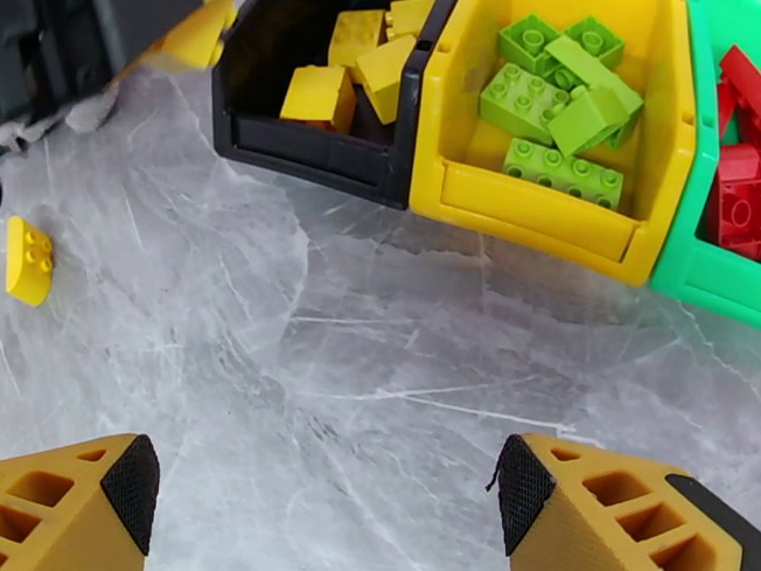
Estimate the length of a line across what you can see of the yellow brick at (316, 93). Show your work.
True span ≈ 4.1 cm
Opposite edges: (288, 87), (355, 103)
Apparent span = sqrt((355 - 288)^2 + (103 - 87)^2) = 69 px
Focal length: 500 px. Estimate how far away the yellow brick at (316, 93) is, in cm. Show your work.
Depth = focal length * true span / apparent span = 500 * 4.1 / 69 = 29.7 cm
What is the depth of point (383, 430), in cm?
21.6
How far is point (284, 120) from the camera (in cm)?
25.7
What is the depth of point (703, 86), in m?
0.157
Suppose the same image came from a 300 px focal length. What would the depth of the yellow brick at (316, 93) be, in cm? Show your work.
Depth = focal length * true span / apparent span = 300 * 4.1 / 69 = 17.8 cm
